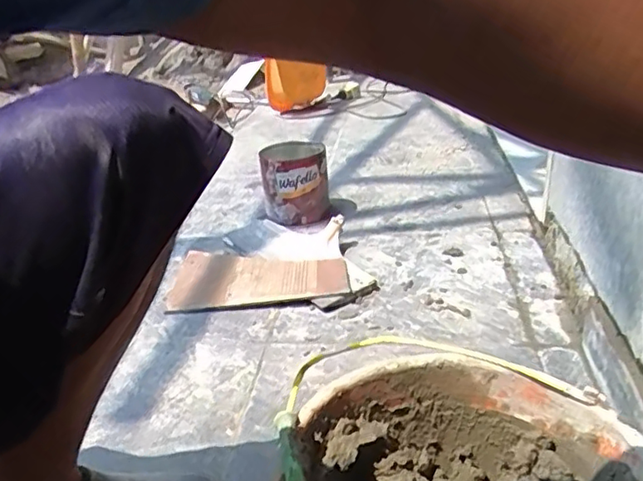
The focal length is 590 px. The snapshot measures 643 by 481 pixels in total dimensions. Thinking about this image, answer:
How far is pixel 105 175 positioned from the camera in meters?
0.39

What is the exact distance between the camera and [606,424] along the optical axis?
464 millimetres

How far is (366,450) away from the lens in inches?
20.20

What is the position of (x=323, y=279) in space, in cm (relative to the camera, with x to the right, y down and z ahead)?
(0.4, 7.1, 105.6)

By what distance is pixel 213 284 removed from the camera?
1.09m

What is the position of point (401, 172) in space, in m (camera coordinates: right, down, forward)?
(0.228, -0.195, 1.676)

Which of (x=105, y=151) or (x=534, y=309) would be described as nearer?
(x=105, y=151)

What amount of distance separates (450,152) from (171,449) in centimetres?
140.6

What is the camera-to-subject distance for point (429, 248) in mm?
1189

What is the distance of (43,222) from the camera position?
0.39 m

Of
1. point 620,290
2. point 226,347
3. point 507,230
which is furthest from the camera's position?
point 507,230

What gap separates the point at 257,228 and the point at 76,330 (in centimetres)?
90.2

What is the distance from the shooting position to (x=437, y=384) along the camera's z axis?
549 millimetres

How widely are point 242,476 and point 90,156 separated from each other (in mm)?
445

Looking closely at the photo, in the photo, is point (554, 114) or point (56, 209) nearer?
point (554, 114)

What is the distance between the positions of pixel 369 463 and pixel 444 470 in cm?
9.5

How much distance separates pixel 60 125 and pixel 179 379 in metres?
0.56

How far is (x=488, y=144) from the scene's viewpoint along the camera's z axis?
70.57 inches

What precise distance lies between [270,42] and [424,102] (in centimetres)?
217.1

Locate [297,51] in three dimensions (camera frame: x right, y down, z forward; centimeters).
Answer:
(-0.9, -7.4, 23.1)

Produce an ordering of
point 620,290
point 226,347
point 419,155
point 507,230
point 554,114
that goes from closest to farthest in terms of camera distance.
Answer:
point 554,114 → point 620,290 → point 226,347 → point 507,230 → point 419,155

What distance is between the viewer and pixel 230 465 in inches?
27.62

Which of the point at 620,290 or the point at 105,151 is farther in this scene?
the point at 620,290
